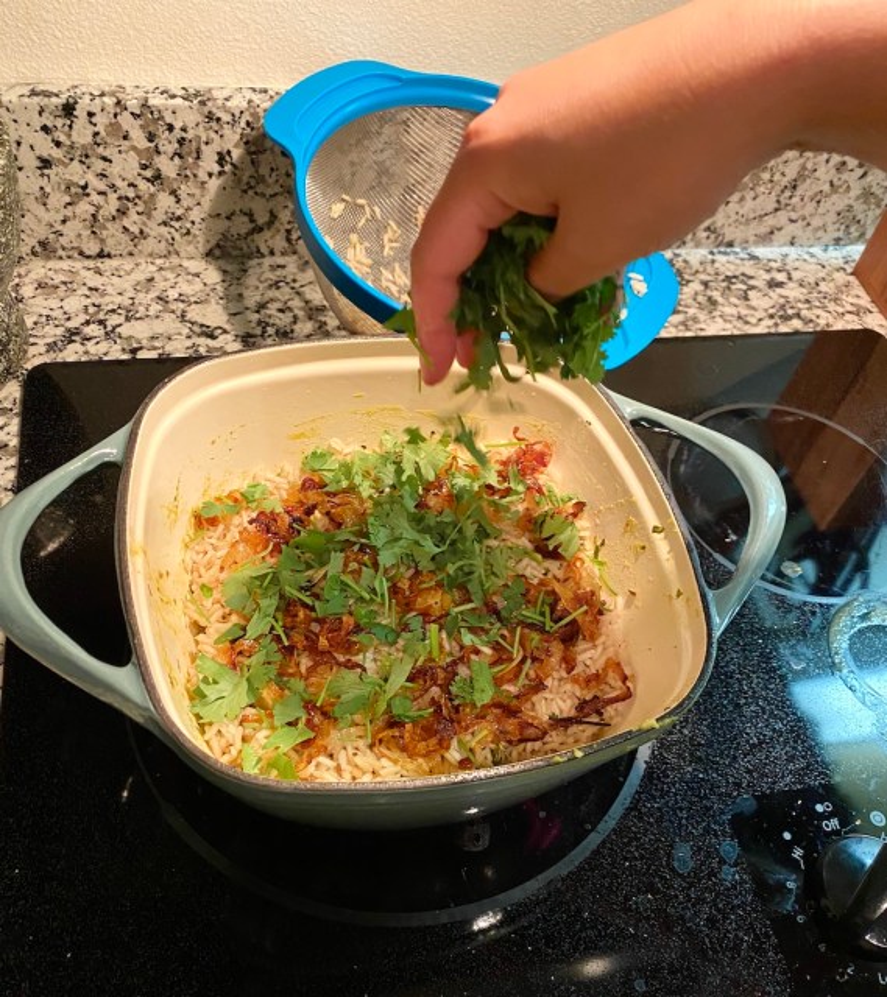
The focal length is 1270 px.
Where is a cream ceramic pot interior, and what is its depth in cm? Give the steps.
Pixel: (353, 410)
Endpoints: (133, 452), (680, 531)
Apparent size = √((680 - 133)² + (531 - 452)²) = 553 px
Real size ≈ 25.2 cm
Depth = focal length × real size / apparent size = 1270 × 25.2 / 553 = 57.9 cm
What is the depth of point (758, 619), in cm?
61.1
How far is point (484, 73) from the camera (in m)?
0.700
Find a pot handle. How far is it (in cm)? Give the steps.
Pixel: (755, 494)
Endpoints: (671, 413), (761, 572)
Apparent size = √((761 - 671)² + (572 - 413)²) = 183 px
Real size ≈ 7.5 cm
Depth = focal length × real size / apparent size = 1270 × 7.5 / 183 = 52.0 cm
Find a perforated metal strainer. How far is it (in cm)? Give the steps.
Pixel: (393, 186)
Endpoints: (268, 111), (649, 341)
Apparent size = √((649 - 268)² + (341 - 111)²) = 445 px
Real size ≈ 23.6 cm
Depth = focal length × real size / apparent size = 1270 × 23.6 / 445 = 67.4 cm
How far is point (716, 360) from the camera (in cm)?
73.0
